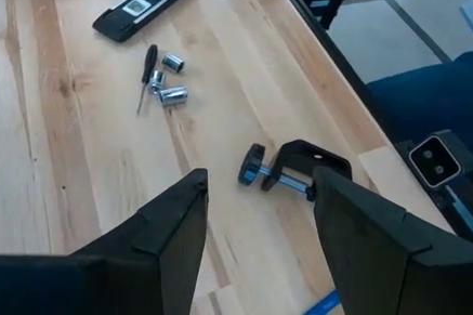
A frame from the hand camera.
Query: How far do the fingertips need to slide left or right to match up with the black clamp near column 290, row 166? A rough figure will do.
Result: To line the gripper up with the black clamp near column 290, row 166, it needs to move 4 cm to the right.
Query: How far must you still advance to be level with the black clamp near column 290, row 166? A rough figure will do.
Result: The remaining forward travel before the fingers are even with the black clamp near column 290, row 166 is 20 cm.
